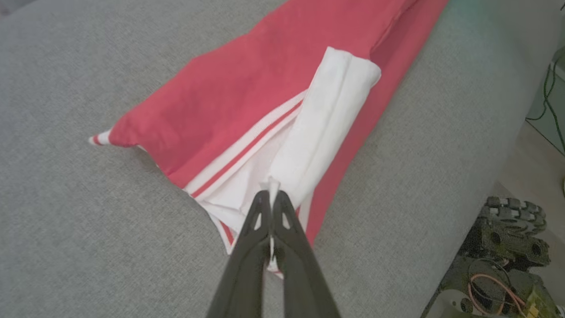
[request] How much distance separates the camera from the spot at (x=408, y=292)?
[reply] I'd estimate 20.1 cm.
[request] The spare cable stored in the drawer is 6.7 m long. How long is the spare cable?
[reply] The spare cable is 6.7 m long.
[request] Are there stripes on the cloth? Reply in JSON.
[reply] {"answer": "yes"}
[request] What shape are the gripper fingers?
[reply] Long and tapered
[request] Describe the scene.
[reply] A reddish-pink cloth with white and red stripes near its edge lies loosely folded on a grey fabric surface. A dark two-fingered gripper reaches in from the bottom and meets the white part of the cloth. Some dark equipment and wires are visible off to the right.
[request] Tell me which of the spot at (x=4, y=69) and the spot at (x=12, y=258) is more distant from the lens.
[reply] That would be the spot at (x=4, y=69).
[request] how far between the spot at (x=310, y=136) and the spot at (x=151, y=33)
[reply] That's roughly 19.4 cm.
